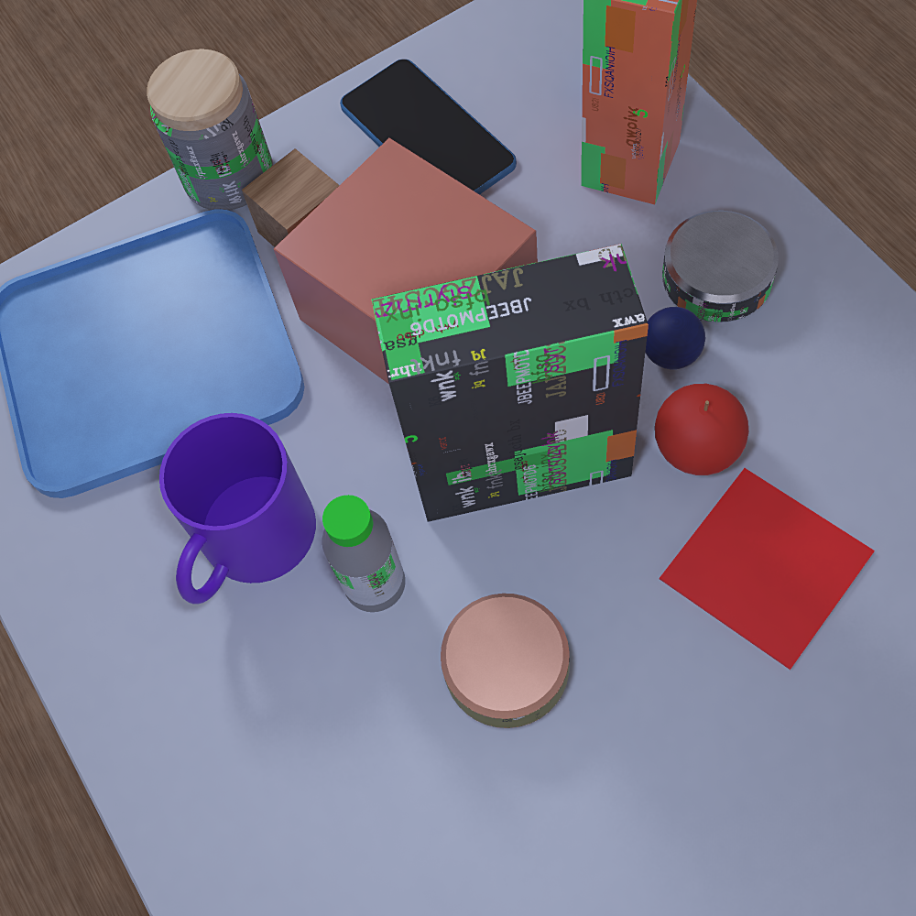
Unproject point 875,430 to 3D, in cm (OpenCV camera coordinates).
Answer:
(30.3, -2.0, 87.2)

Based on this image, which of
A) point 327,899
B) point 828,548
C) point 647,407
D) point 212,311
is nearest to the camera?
point 327,899

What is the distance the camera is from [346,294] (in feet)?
2.771

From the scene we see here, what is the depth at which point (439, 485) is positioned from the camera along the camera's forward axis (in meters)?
0.819

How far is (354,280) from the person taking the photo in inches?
33.43

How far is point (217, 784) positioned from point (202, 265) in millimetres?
420

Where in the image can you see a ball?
[674,338]

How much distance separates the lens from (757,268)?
89.8cm

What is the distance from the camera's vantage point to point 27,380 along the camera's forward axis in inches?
37.32

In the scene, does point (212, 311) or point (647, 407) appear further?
point (212, 311)

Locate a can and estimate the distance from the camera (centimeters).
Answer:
(506, 660), 78.4 centimeters

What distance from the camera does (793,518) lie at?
0.844 metres

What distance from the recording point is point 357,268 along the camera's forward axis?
853mm

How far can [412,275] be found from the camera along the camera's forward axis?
33.34 inches

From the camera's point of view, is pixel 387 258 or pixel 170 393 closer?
pixel 387 258

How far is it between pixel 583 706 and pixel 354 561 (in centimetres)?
18.5

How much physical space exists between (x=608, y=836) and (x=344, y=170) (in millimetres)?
579

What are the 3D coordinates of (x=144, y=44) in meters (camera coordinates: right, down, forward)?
(-0.614, -0.809, 2.347)

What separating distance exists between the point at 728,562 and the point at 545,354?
0.239m
